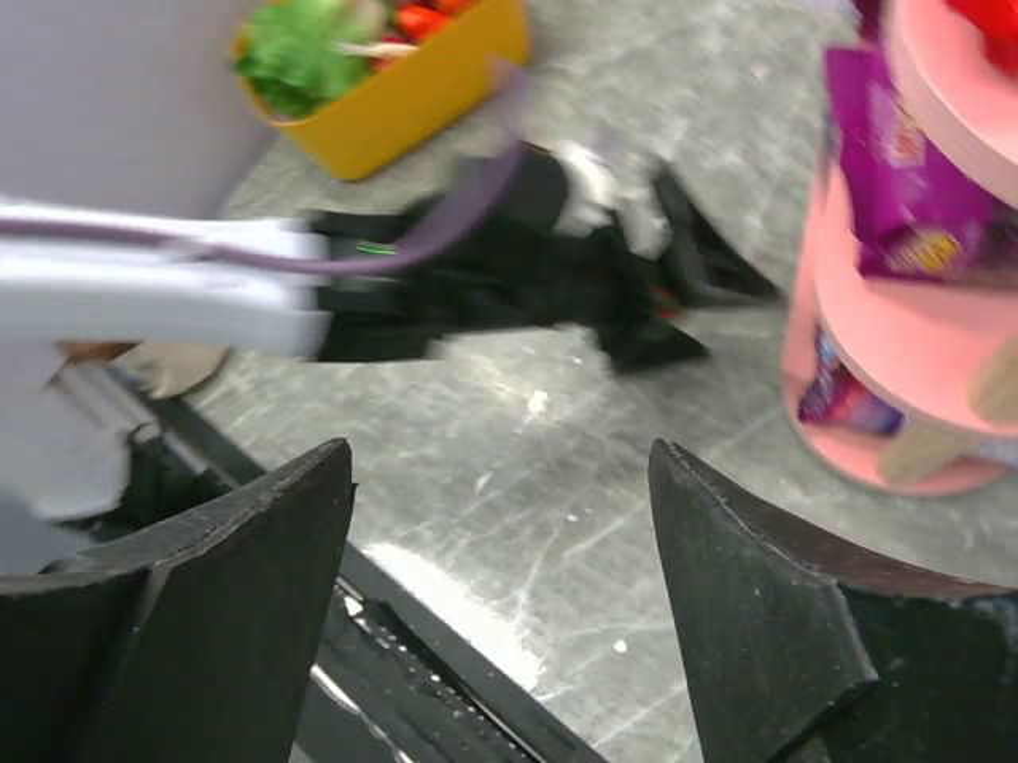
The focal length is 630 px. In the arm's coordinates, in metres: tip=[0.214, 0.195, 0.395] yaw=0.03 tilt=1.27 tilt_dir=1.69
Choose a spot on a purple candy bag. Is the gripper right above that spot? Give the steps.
Purple candy bag: pixel (928, 223)
Where the gripper would land: (660, 576)
Gap right in the image ≈ 0.153 m
Gap up in the image ≈ 0.128 m
Image right, in the arm's axes = (cos(yaw), sin(yaw)) = (cos(0.03), sin(0.03)) = (1.000, 0.030)
Image up, in the arm's axes = (-sin(yaw), cos(yaw)) = (-0.030, 1.000)
Move = gap right * image right + gap up * image up = 0.153 * (1.000, 0.030) + 0.128 * (-0.030, 1.000) = (0.149, 0.133) m
New position = tip + move = (0.214, 0.195) + (0.149, 0.133) = (0.363, 0.328) m
Length of the move = sqrt(0.149^2 + 0.133^2) = 0.200 m
Lined up (within 0.02 m)? 0.200 >= 0.02, so no
